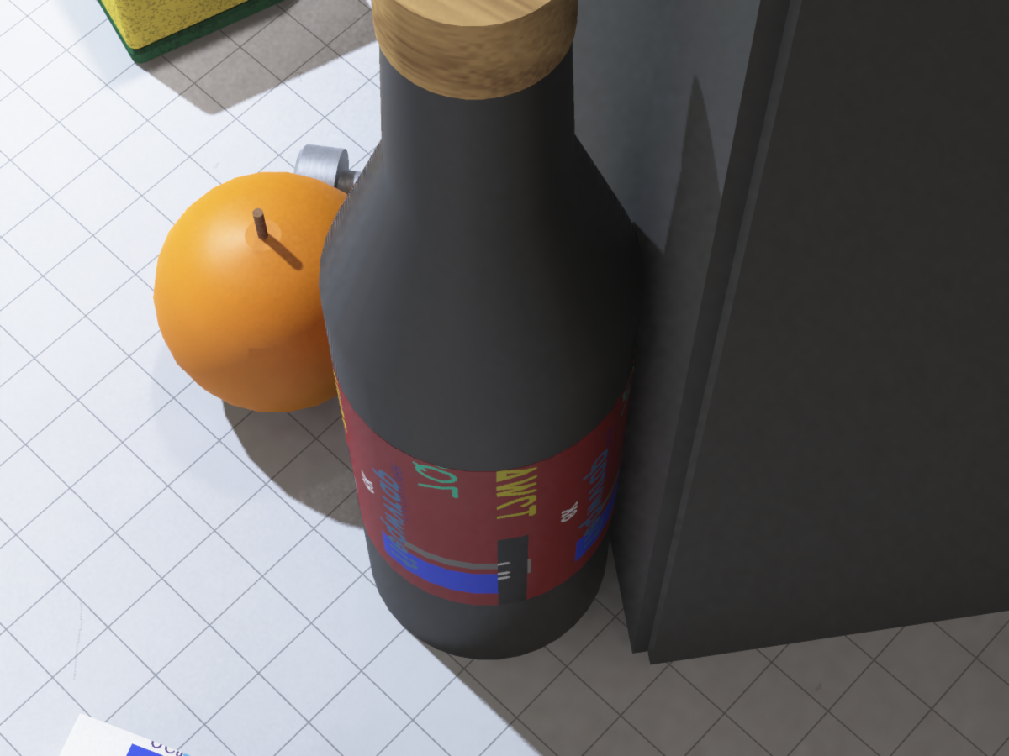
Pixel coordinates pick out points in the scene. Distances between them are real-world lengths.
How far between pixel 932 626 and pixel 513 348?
0.608 ft

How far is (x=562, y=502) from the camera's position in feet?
1.22

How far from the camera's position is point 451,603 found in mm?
414

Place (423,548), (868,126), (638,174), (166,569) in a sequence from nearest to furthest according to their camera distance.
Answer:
1. (868,126)
2. (638,174)
3. (423,548)
4. (166,569)

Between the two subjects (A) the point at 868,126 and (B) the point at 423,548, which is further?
(B) the point at 423,548

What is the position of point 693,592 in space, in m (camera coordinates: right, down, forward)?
(0.042, 0.047, 0.404)

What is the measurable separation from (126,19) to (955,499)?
26.8 cm

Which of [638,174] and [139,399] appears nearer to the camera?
[638,174]

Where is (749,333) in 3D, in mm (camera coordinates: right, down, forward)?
(39, -7, 294)

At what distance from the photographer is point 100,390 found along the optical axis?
0.48 m

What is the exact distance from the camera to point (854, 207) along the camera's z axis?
0.26m

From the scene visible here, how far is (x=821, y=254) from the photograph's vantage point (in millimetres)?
274

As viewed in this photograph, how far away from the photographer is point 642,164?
0.33 metres

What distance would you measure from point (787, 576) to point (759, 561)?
15 mm

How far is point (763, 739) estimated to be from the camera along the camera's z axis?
1.441 ft

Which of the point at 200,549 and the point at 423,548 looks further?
the point at 200,549

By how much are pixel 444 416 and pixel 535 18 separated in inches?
3.71

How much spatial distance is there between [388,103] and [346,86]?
251mm

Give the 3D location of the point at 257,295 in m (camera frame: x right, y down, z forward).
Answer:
(-0.058, -0.020, 0.433)

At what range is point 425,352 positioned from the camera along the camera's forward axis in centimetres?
31.6

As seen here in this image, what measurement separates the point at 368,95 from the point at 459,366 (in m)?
0.22

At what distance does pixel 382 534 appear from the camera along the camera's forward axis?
1.316 feet

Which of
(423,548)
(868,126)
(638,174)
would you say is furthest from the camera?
(423,548)
